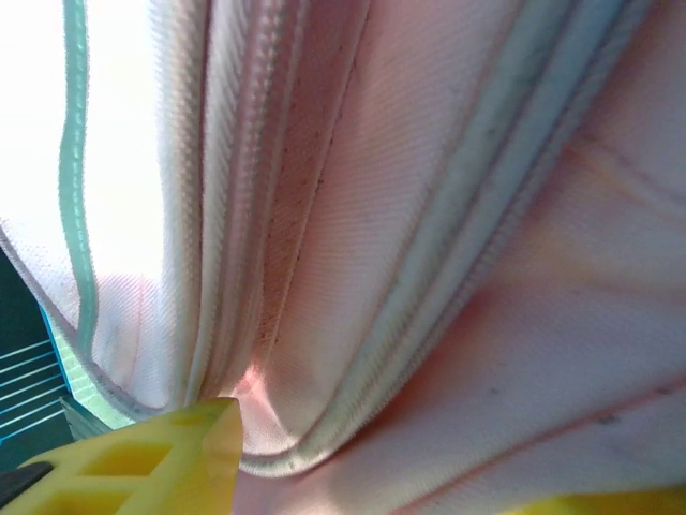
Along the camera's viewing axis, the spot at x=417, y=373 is 0.086 meters out.
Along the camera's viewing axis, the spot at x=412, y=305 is 0.079 meters out.
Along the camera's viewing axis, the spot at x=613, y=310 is 0.070 meters out.
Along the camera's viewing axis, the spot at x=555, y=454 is 0.065 meters out.
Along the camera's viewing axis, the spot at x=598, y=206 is 0.071 meters out.
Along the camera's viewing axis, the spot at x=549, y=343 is 0.073 meters out.
